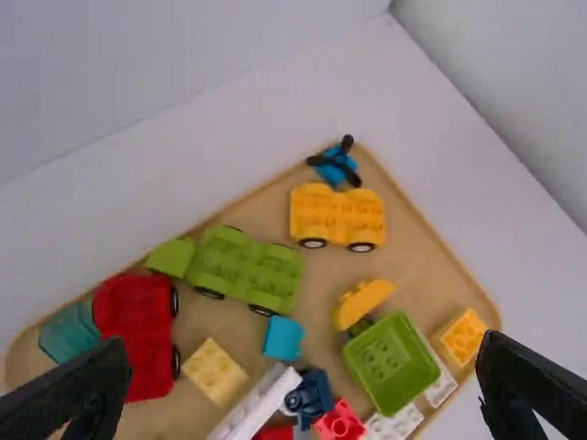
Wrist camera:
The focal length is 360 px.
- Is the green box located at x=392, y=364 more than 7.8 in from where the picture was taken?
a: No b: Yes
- b
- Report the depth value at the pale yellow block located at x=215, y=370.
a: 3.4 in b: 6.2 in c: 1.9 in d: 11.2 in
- d
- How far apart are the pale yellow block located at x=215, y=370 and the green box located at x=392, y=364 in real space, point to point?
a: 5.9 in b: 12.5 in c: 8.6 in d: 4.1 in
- a
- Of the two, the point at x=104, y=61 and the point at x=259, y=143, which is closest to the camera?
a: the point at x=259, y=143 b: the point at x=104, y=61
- b
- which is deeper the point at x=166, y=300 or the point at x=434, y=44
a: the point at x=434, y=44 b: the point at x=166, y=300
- a
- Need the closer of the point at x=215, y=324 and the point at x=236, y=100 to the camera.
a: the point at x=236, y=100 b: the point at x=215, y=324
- b
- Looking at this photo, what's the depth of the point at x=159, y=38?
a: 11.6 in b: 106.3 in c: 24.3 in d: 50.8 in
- a
